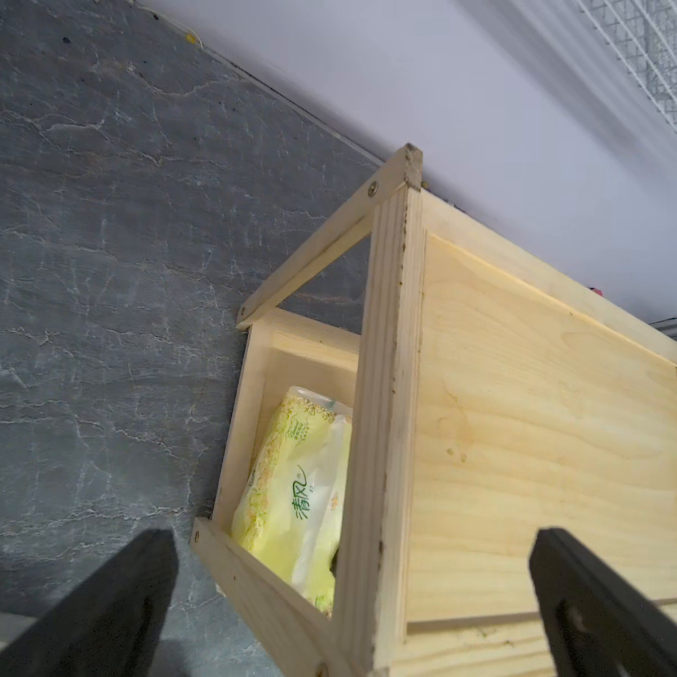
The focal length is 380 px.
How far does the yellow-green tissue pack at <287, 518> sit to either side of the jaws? Roughly 1.5in left.
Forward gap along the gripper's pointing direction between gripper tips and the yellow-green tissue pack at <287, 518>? Something like 4.3in.
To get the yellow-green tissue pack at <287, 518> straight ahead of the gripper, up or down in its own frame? The gripper should go down.
